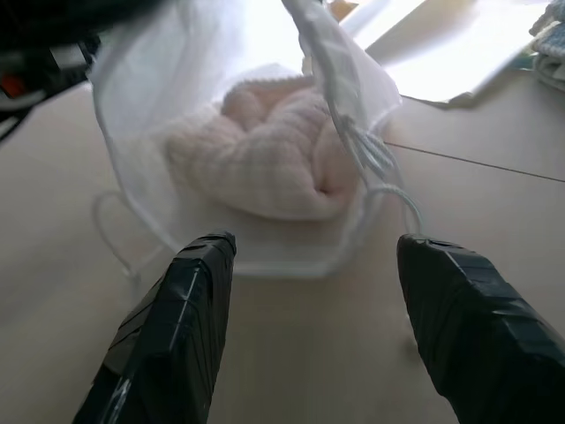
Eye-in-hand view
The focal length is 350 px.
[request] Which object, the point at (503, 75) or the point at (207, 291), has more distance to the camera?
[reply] Probably the point at (503, 75).
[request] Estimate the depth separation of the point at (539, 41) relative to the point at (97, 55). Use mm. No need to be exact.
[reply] 137 millimeters behind.
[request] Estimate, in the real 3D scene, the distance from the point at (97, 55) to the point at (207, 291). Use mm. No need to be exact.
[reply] I get 135 millimeters.
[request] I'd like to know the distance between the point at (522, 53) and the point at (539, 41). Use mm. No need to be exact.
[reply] Straight line: 23 millimeters.
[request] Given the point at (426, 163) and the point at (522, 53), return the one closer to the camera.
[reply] I'd say the point at (426, 163).
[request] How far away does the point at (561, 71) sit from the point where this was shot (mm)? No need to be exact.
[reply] 275 millimeters.
